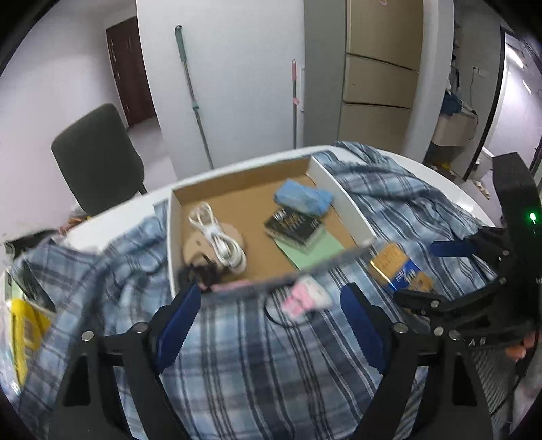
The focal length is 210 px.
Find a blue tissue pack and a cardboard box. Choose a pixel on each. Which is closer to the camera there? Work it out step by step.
Blue tissue pack: at (309, 200), depth ≈ 28.9 cm
Cardboard box: at (240, 197), depth ≈ 33.4 cm
Depths: 28.9 < 33.4
Closer: blue tissue pack
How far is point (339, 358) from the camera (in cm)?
18.0
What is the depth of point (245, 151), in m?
1.41
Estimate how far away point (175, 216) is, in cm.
28.2
